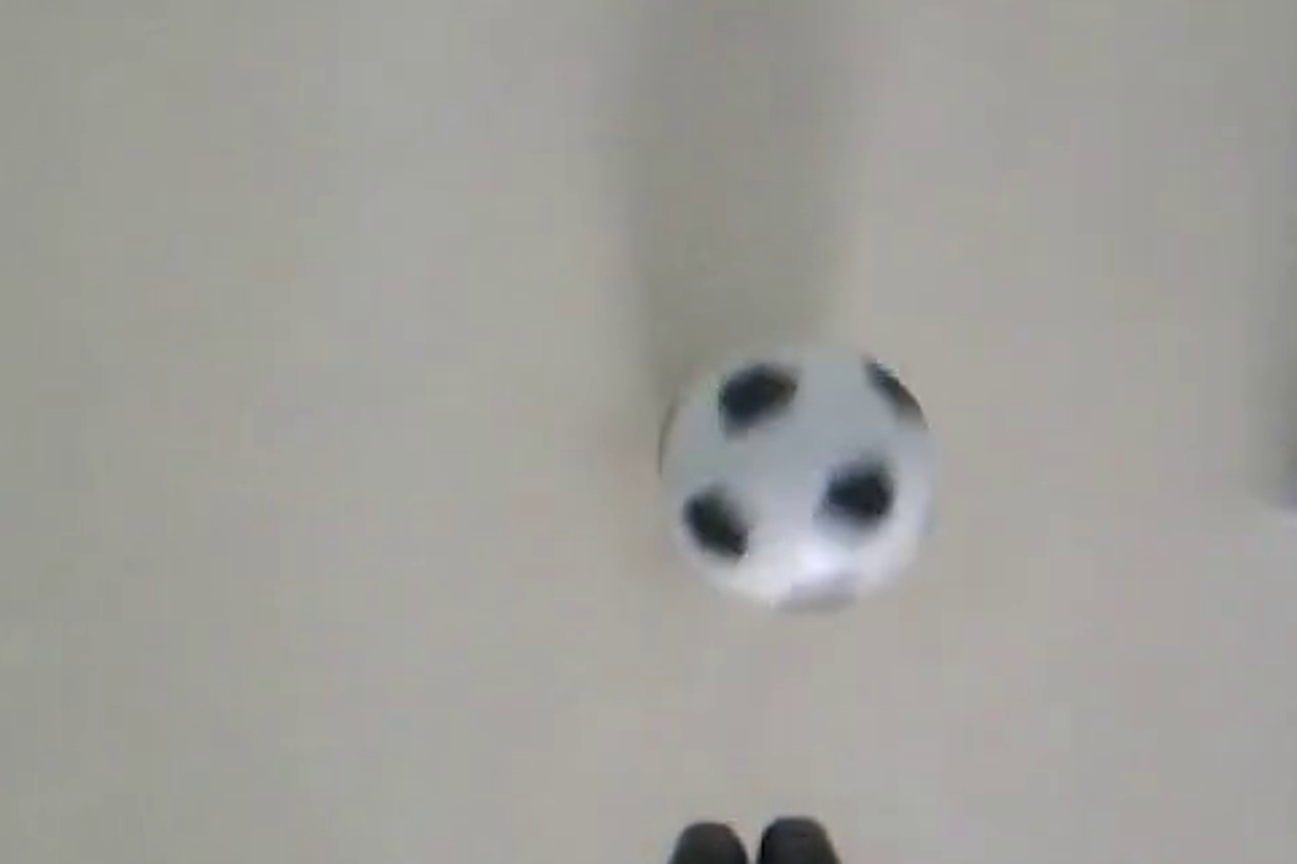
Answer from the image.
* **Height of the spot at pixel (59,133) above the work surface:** 0.0 centimeters
